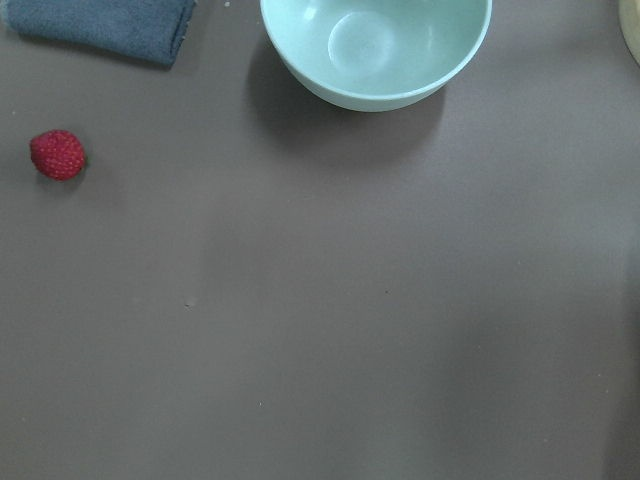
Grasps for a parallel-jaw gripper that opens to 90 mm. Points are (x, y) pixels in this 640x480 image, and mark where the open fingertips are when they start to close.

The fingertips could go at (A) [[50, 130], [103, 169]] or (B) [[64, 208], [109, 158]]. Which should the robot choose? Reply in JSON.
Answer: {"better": "A", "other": "slips"}

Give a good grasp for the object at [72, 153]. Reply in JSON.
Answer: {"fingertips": [[14, 190], [115, 128]]}

